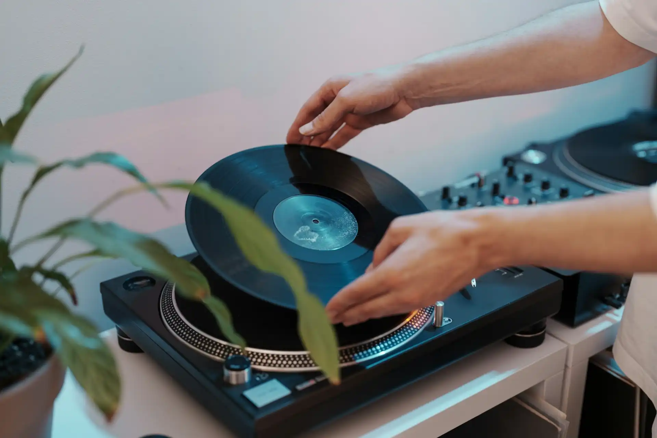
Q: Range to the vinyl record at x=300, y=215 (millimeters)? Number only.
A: 1266
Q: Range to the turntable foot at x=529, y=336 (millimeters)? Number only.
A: 1334
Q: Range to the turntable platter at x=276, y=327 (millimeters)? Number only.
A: 1187
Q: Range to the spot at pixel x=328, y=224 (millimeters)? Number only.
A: 1274
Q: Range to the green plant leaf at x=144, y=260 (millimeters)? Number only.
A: 877
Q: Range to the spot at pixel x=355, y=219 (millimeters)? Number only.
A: 1289
